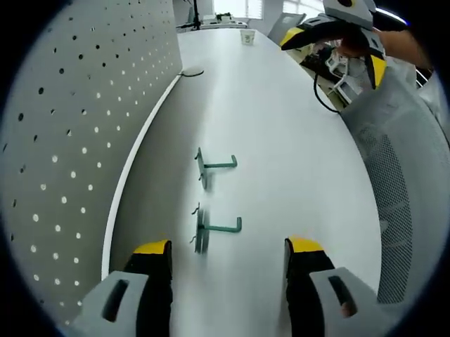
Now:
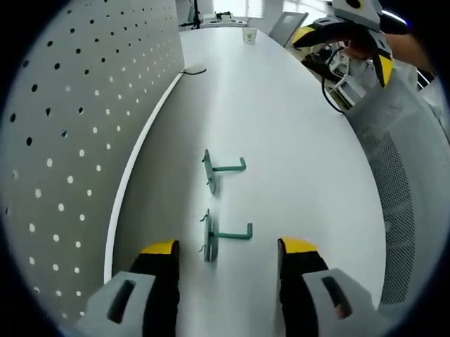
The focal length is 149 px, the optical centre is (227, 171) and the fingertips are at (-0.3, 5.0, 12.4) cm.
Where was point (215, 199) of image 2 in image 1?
[207, 194]
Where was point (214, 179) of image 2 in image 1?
[206, 175]
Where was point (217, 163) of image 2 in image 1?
[209, 160]
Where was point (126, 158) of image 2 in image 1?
[125, 156]
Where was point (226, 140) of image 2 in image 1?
[220, 139]
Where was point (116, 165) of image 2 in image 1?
[116, 162]
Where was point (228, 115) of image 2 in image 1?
[223, 115]
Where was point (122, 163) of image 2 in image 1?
[122, 161]
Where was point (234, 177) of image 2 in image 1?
[226, 173]
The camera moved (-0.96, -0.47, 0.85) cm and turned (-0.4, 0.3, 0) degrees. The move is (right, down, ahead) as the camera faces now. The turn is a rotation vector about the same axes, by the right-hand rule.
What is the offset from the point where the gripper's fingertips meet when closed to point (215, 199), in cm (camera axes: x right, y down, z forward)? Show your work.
Match in image 1: (207, 194)
Lens distortion: small
Without the rotation = (207, 194) rotated by (0.4, -0.3, 0) degrees = (206, 193)
Parallax in x = 206 − 215 = -9 px, too small to triangulate
Depth by eye ≈ 14.2 cm
Right of the camera = (x − centre x) × depth / focal length = (215 − 227) × 14.2 / 149 = -1.1 cm
Down from the camera = (y − centre y) × depth / focal length = (199 − 171) × 14.2 / 149 = 2.7 cm
From the fingertips = (right, down, depth) − fingertips = (-1.1, 2.7, 14.2) − (-0.3, 5.0, 12.4) = (-0.8, -2.3, 1.8) cm
Between the fingers? no
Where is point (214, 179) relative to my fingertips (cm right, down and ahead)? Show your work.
Match in image 1: (206, 175)
Lens distortion: small
Without the rotation = (206, 175) rotated by (0.4, -0.3, 0) degrees = (205, 174)
Parallax in x = 205 − 214 = -9 px, too small to triangulate
Depth by eye ≈ 15.0 cm
Right of the camera = (x − centre x) × depth / focal length = (214 − 227) × 15.0 / 149 = -1.3 cm
Down from the camera = (y − centre y) × depth / focal length = (179 − 171) × 15.0 / 149 = 0.8 cm
From the fingertips = (right, down, depth) − fingertips = (-1.3, 0.8, 15.0) − (-0.3, 5.0, 12.4) = (-1.0, -4.2, 2.6) cm
Between the fingers? no
